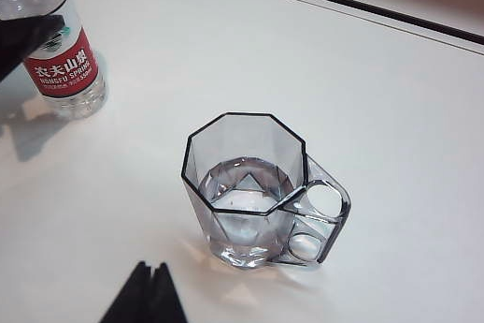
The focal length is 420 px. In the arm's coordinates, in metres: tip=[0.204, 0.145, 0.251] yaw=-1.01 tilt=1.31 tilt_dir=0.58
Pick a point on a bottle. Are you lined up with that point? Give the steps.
Bottle: at (39, 9)
Spot straight below the gripper: below the image
Error right in the image ≈ -0.130 m
Error up in the image ≈ 0.258 m
Image right, in the arm's axes = (cos(yaw), sin(yaw)) = (cos(-1.01), sin(-1.01)) = (0.532, -0.847)
Image up, in the arm's axes = (-sin(yaw), cos(yaw)) = (0.847, 0.532)
Move = error right × image right + error up × image up = -0.130 × (0.532, -0.847) + 0.258 × (0.847, 0.532) = (0.149, 0.247) m
New position = tip + move = (0.204, 0.145) + (0.149, 0.247) = (0.353, 0.392) m
Distance to move = √(0.149² + 0.247²) = 0.288 m
Lined up (within 0.02 m)? 0.288 ≥ 0.02, so no
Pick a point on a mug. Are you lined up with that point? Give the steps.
Mug: at (250, 193)
Spot straight below the gripper: below the image
Error right in the image ≈ 0.036 m
Error up in the image ≈ 0.156 m
Image right, in the arm's axes = (cos(yaw), sin(yaw)) = (cos(-1.01), sin(-1.01)) = (0.532, -0.847)
Image up, in the arm's axes = (-sin(yaw), cos(yaw)) = (0.847, 0.532)
Move = error right × image right + error up × image up = 0.036 × (0.532, -0.847) + 0.156 × (0.847, 0.532) = (0.151, 0.053) m
New position = tip + move = (0.204, 0.145) + (0.151, 0.053) = (0.355, 0.198) m
Distance to move = √(0.151² + 0.053²) = 0.160 m
Lined up (within 0.02 m)? 0.160 ≥ 0.02, so no
